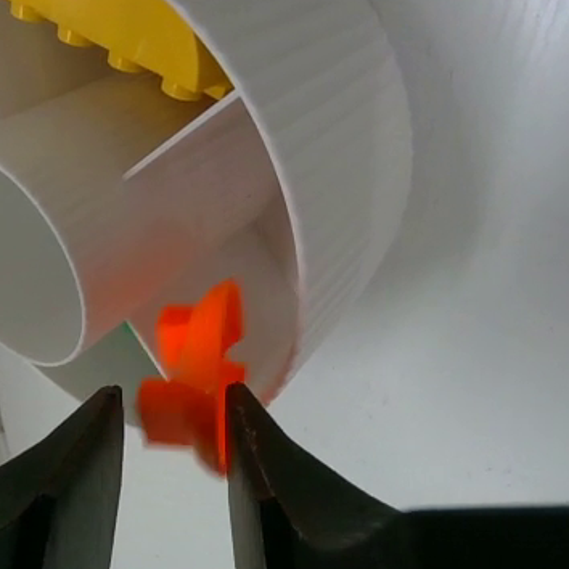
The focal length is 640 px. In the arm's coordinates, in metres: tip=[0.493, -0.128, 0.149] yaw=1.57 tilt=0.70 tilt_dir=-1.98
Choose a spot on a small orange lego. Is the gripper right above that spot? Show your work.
Small orange lego: pixel (184, 405)
Going straight down, the gripper lands at: (173, 396)
Error right in the image: about 0.007 m
Error up in the image: about 0.005 m
Image right, in the arm's axes = (cos(yaw), sin(yaw)) = (cos(1.57), sin(1.57)) = (0.001, 1.000)
Image up, in the arm's axes = (-sin(yaw), cos(yaw)) = (-1.000, 0.001)
Move = error right * image right + error up * image up = 0.007 * (0.001, 1.000) + 0.005 * (-1.000, 0.001) = (-0.005, 0.007) m
Goal = tip + move = (0.493, -0.128) + (-0.005, 0.007) = (0.488, -0.121) m
Distance to move = sqrt((-0.005)^2 + 0.007^2) = 0.009 m
Lined up (within 0.02 m)? 0.009 < 0.02, so yes
